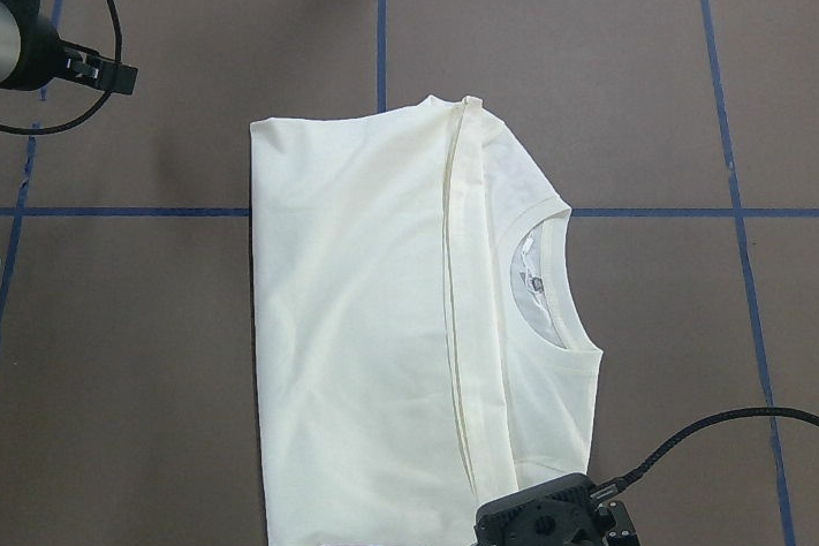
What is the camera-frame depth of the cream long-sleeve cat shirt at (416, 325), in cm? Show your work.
True span ≈ 34.0 cm
Edge pixels: (256, 344), (577, 306)
Apparent span = √((577 − 256)² + (344 − 306)²) = 323 px
Focal length ≈ 810 px
Depth = focal length × true span ÷ apparent span = 810 × 34.0 ÷ 323 = 85.3 cm
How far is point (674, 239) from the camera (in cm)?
89.1
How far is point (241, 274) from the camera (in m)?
0.867
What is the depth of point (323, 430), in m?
0.794
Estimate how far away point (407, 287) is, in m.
0.856
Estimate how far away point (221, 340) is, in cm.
84.9
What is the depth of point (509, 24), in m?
0.990
